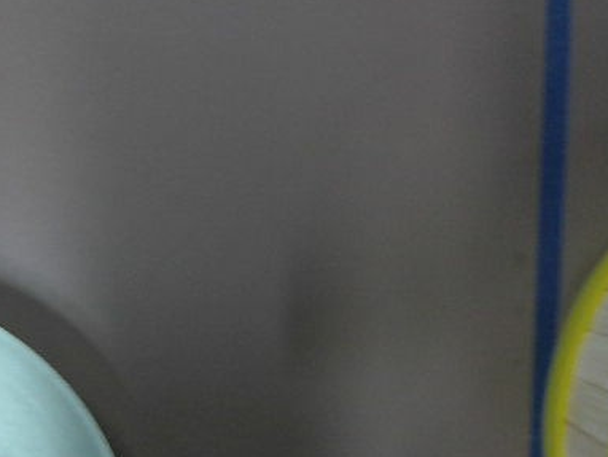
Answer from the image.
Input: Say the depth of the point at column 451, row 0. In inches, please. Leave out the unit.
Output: 11.2
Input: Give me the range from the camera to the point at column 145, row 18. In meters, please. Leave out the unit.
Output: 0.275
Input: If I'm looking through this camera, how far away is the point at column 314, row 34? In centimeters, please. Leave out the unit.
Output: 28.0
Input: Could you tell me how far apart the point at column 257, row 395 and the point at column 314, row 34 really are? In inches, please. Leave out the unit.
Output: 5.5
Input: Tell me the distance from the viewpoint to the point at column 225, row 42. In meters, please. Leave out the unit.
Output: 0.277
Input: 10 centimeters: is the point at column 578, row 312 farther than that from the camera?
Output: yes
